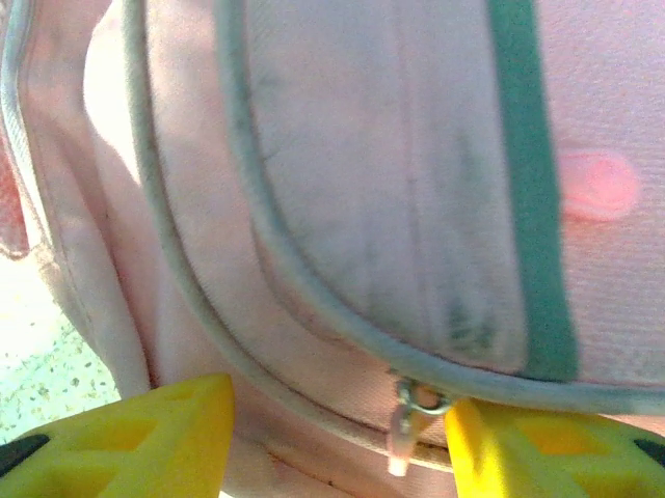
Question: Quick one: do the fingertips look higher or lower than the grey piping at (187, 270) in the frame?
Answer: The fingertips are lower in the frame.

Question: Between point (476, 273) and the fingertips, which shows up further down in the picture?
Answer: In the picture, the fingertips appear further down.

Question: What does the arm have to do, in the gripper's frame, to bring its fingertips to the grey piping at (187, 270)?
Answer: 34 millimetres left, 27 millimetres up and 11 millimetres forward, gripper frame.

